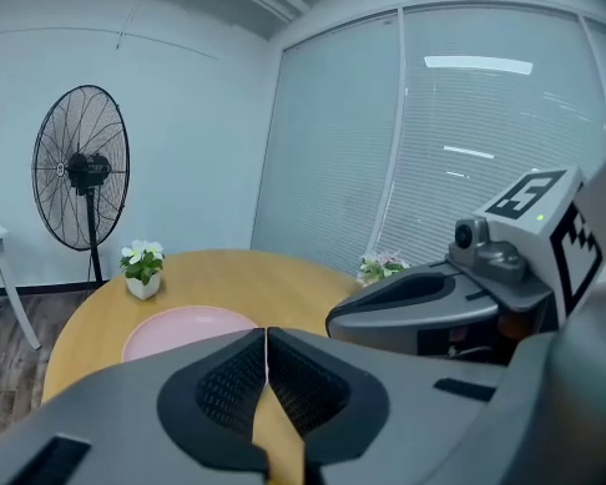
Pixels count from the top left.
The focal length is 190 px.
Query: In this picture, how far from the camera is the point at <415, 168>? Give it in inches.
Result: 34.7 in
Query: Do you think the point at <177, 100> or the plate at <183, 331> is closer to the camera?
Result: the plate at <183, 331>
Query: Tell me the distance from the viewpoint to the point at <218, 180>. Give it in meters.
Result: 1.403 m
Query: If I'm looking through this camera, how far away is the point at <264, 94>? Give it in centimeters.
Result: 139.4 cm
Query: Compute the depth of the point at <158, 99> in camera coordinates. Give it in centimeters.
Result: 92.8 cm
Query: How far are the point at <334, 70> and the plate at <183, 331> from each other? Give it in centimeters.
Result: 166.3 cm
